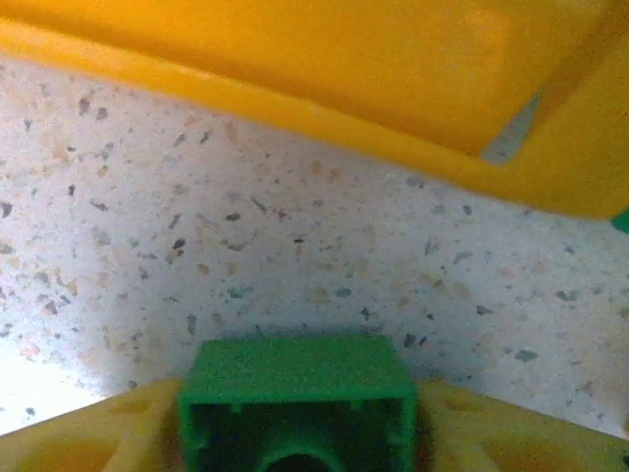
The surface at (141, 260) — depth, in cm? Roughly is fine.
Somewhere near 9 centimeters.
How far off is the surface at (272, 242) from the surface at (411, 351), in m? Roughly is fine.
It's about 0.03 meters.
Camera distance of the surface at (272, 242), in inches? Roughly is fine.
The camera is 4 inches from the surface at (272, 242).
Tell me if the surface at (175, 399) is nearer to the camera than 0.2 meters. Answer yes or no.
Yes.
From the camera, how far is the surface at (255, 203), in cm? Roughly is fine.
It's about 9 centimeters away.
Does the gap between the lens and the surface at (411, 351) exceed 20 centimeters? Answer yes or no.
No.
